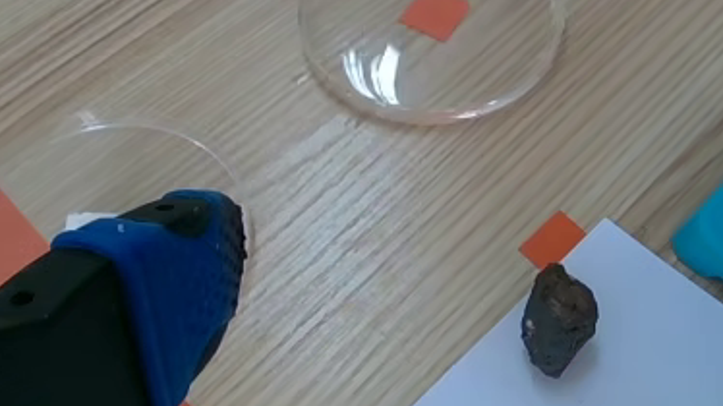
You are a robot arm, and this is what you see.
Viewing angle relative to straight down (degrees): 30
